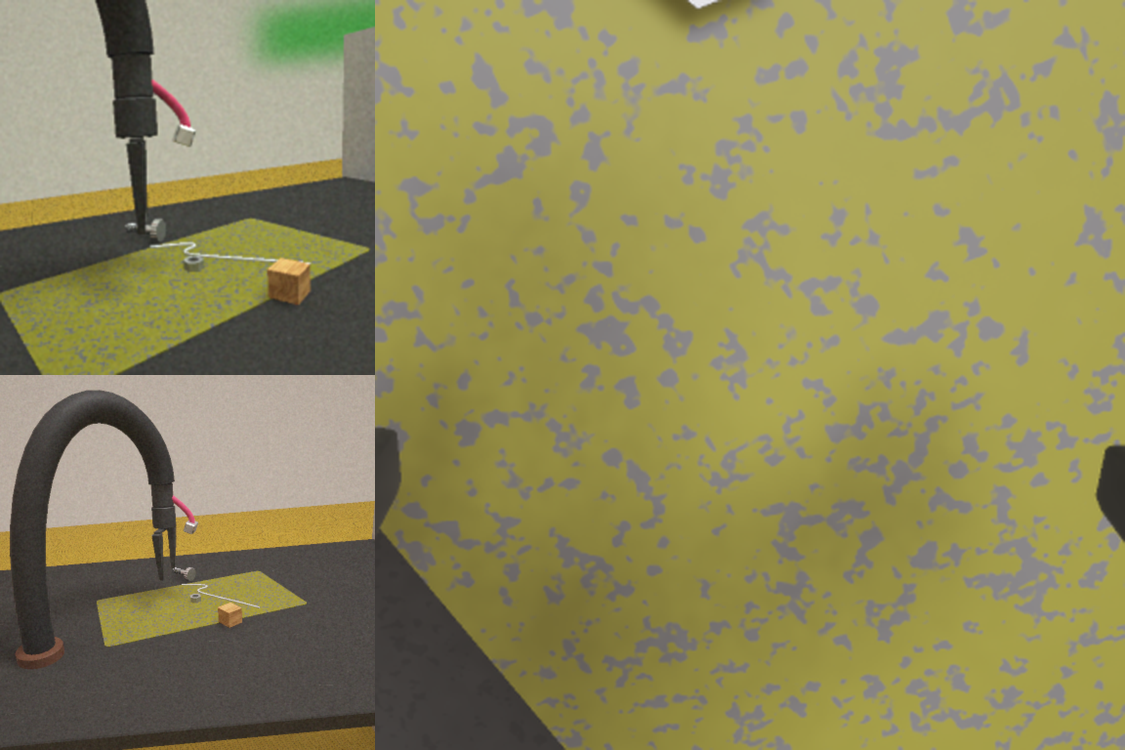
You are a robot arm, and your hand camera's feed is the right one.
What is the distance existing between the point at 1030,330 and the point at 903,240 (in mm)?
34

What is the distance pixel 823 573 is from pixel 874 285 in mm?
68

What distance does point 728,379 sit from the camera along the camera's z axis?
0.631 ft

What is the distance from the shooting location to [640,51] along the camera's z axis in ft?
0.538

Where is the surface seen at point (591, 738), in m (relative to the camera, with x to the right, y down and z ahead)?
(-0.038, 0.087, 0.227)

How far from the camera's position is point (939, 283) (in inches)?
7.42

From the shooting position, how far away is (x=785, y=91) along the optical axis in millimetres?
170

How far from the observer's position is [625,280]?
181 millimetres

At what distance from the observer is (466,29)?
0.159 metres

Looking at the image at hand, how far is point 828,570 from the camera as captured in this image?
21.4 centimetres

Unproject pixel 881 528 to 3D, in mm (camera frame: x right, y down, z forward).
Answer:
(28, 33, 211)

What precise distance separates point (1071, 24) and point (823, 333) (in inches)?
2.81

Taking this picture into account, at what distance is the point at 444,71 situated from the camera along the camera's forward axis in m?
0.161

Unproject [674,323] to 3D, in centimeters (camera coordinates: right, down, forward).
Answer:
(-1.5, -1.0, 18.6)

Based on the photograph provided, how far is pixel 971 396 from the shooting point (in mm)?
200
